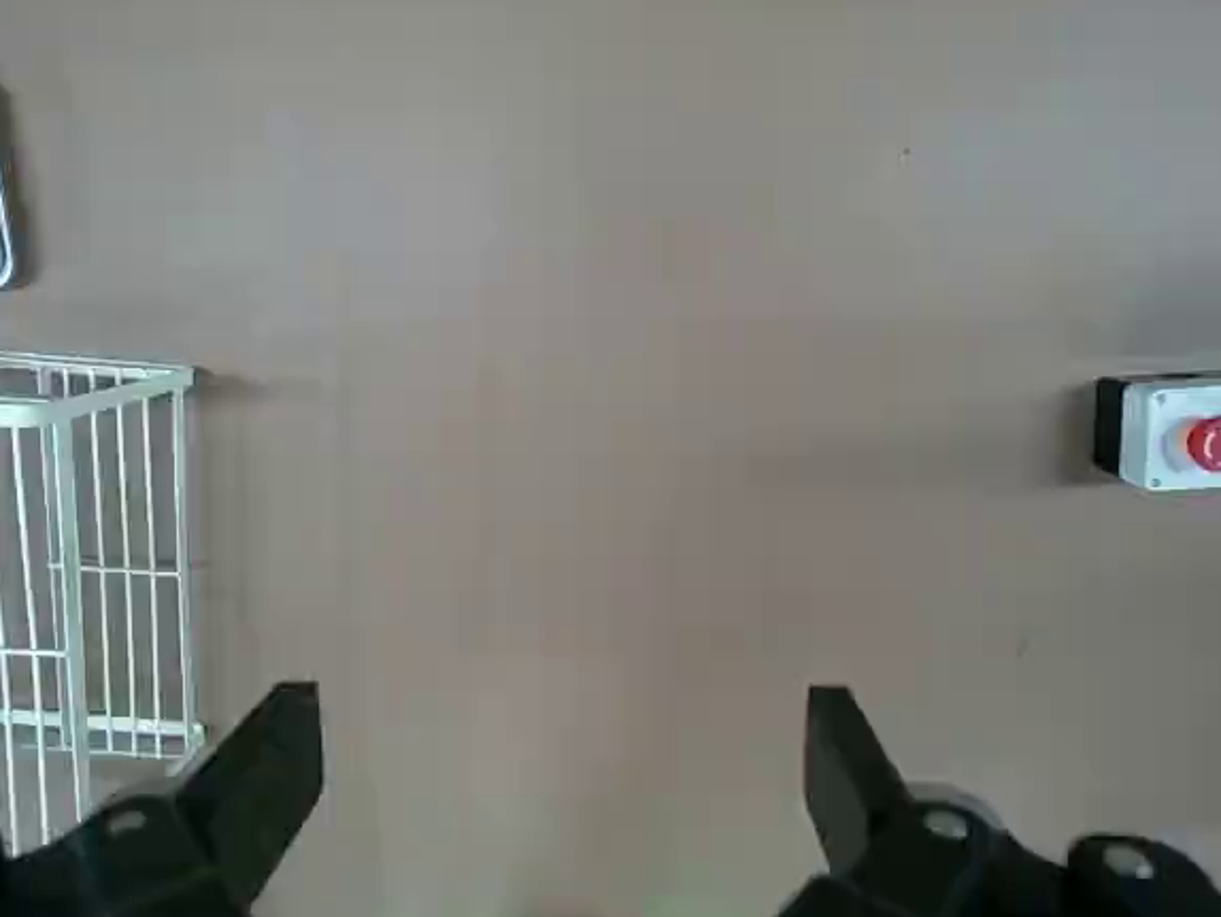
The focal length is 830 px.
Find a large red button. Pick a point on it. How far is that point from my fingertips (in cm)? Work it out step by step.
Where the fingertips would meet: pixel (568, 698), depth ~ 15.6 cm
Large red button: pixel (1219, 439), depth ~ 54.1 cm
Ahead = object depth - fingertip depth = 54.1 - 15.6 = 38.5 cm
Right of the fingertips ~ 41.0 cm
Down from the fingertips ~ -4.5 cm
Distance = sqrt(ahead**2 + right**2 + down**2) = sqrt(38.5**2 + 41.0**2 + (-4.5)**2) = 56.4 cm
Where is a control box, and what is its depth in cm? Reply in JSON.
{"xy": [1173, 430], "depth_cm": 55.6}
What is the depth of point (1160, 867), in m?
0.087
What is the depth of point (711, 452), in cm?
63.0
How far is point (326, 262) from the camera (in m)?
0.603
